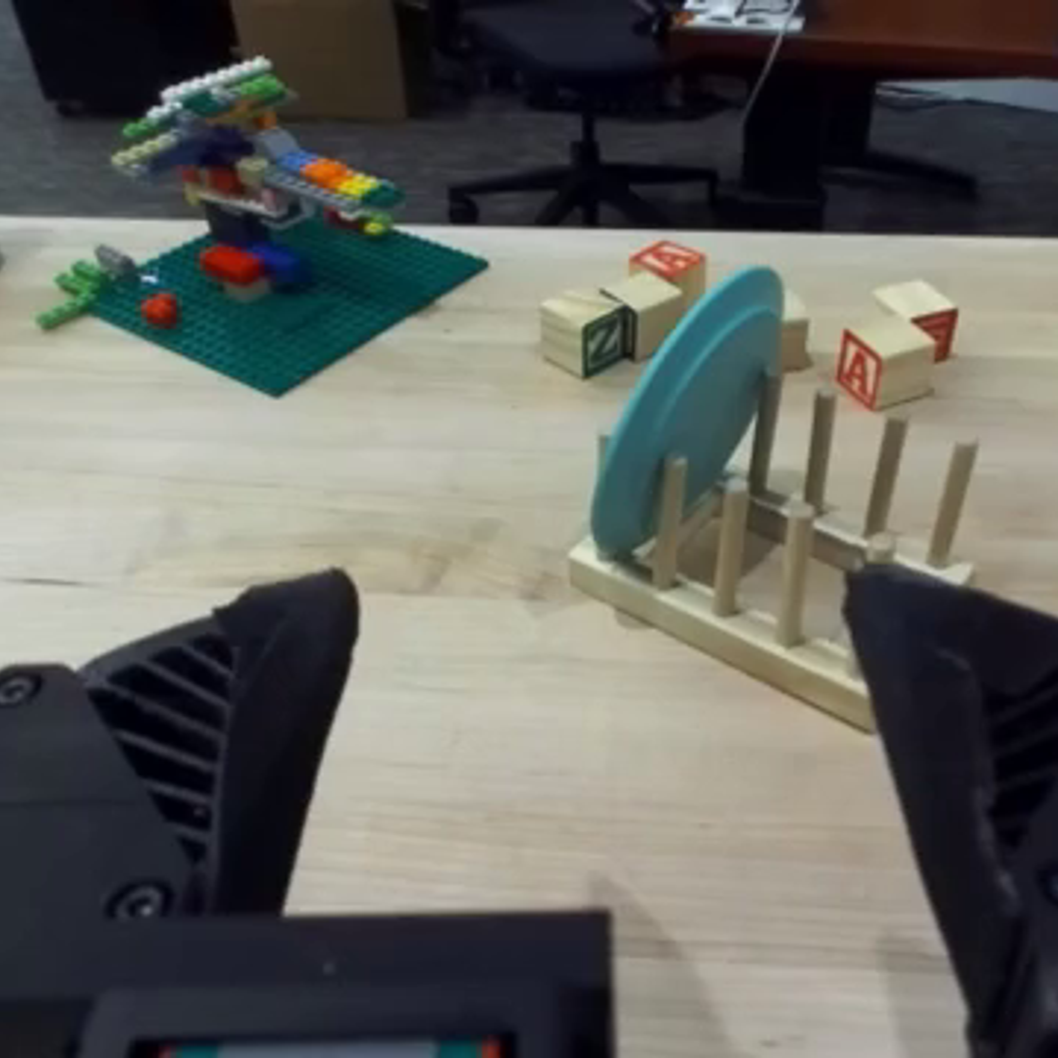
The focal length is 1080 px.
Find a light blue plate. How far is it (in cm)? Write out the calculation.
Position in the image: (689, 409)
Edges: (618, 553), (760, 269)
Size in the image = √((760 − 618)² + (553 − 269)²) = 318 px
Real size ≈ 10.5 cm
Distance from the camera = focal length × real size / size in the image = 1080 × 10.5 / 318 = 35.7 cm
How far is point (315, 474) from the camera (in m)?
0.462
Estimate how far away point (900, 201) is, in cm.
254.9
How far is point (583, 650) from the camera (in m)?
0.382
